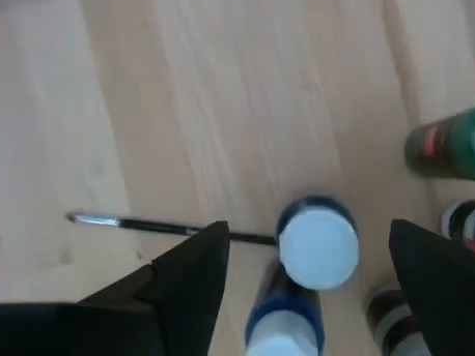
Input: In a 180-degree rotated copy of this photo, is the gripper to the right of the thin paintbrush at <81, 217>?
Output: No
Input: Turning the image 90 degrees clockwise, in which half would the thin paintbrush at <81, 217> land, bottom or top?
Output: Top
